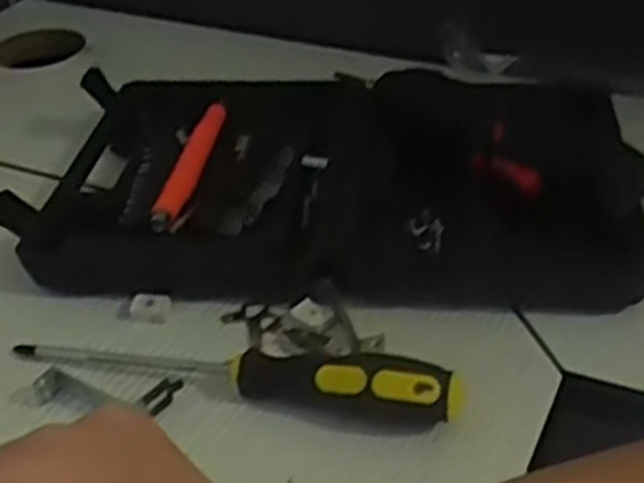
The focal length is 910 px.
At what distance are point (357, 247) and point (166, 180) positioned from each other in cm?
13.1

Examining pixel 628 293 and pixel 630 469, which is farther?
pixel 628 293

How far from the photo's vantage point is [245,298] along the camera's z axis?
491 mm

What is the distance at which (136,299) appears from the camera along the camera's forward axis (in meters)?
0.489

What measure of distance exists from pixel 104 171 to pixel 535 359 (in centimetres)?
31.0

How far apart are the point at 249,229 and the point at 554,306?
173 mm

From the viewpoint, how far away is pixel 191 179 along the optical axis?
1.799ft

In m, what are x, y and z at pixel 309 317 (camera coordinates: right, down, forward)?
(-0.006, 0.039, 0.469)

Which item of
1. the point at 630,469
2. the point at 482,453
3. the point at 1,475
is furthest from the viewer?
the point at 482,453

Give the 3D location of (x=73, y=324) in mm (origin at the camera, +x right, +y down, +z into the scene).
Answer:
(-131, 44, 483)

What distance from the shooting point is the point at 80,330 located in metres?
0.480

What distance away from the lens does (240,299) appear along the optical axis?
49.2cm

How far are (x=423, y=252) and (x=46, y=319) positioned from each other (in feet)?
0.685

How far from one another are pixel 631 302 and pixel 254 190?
225 mm

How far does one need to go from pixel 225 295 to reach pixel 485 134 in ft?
0.573

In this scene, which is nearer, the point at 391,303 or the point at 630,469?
the point at 630,469

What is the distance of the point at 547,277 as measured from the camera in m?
0.478

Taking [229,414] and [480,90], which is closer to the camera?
[229,414]

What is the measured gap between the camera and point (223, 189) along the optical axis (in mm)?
543

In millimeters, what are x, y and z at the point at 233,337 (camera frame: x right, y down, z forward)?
(-46, 50, 474)

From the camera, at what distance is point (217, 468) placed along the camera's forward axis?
1.325ft

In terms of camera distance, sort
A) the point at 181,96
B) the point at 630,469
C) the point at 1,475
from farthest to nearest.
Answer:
the point at 181,96, the point at 630,469, the point at 1,475

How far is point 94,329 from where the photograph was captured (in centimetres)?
47.8
